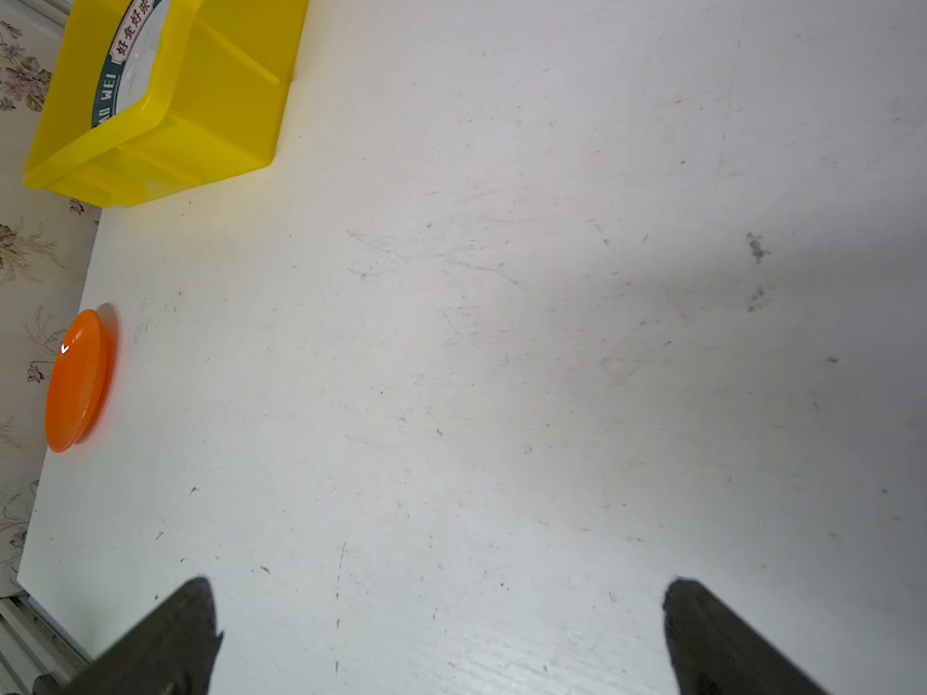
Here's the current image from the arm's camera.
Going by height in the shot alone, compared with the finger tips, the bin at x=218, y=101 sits higher.
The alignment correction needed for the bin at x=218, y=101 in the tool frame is 15.4 centimeters to the left and 7.1 centimeters up.
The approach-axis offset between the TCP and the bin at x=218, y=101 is 32.1 centimeters.
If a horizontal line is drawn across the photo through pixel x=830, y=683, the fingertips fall above it.
